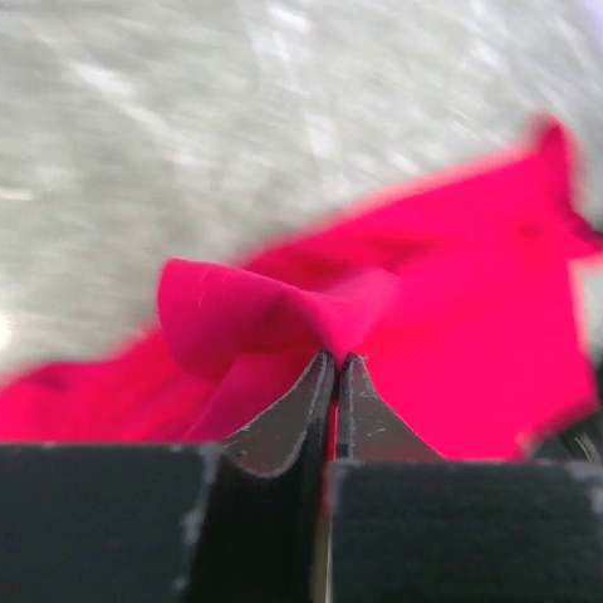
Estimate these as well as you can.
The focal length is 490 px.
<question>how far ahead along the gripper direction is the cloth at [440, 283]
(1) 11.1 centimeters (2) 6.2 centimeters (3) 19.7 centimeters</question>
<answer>(3)</answer>
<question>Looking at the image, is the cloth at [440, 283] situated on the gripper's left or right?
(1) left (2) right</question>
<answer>(2)</answer>
